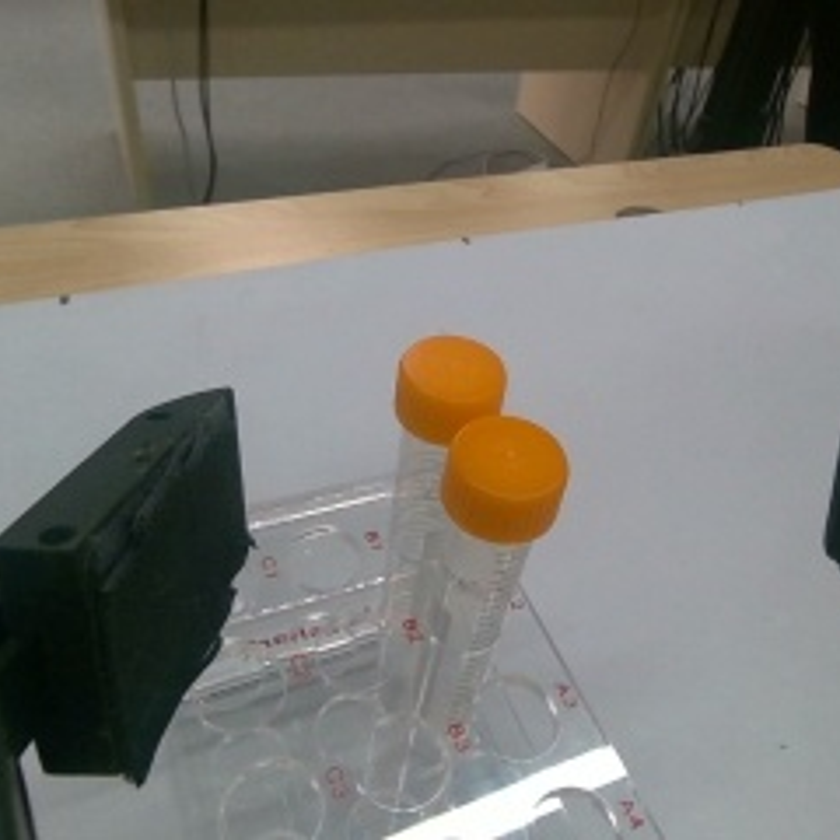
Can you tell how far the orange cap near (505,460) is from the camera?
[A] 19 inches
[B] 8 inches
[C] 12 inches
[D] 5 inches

D

